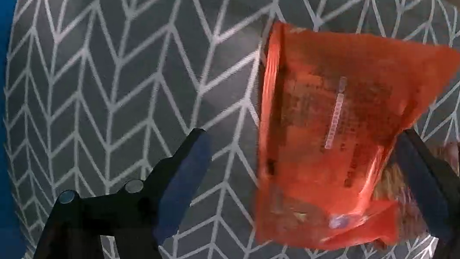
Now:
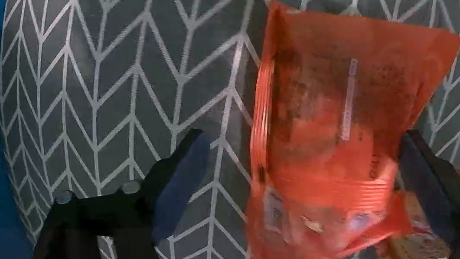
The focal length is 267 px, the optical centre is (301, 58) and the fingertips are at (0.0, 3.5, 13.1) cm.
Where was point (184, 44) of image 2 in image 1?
[206, 58]
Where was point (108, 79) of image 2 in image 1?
[127, 84]
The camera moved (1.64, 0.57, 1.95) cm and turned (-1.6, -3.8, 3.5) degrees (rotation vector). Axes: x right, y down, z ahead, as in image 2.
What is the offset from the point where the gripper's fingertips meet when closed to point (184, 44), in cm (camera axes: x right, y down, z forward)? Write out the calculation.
Same point in image 1: (206, 58)
Lens distortion: too large to triangulate
Depth: about 13.0 cm
Right of the camera: about -6.2 cm
Down from the camera: about -0.7 cm
Offset = (right, down, depth) - fingertips = (-6.2, -0.7, 13.0) - (0.0, 3.5, 13.1) = (-6.2, -4.2, -0.1) cm
Between the fingers? no
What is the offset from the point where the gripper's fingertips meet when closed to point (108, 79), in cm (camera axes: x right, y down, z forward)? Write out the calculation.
Same point in image 1: (127, 84)
Lens distortion: too large to triangulate
Depth: about 12.3 cm
Right of the camera: about -11.1 cm
Down from the camera: about 1.2 cm
Offset = (right, down, depth) - fingertips = (-11.1, 1.2, 12.3) - (0.0, 3.5, 13.1) = (-11.1, -2.3, -0.8) cm
Between the fingers? no
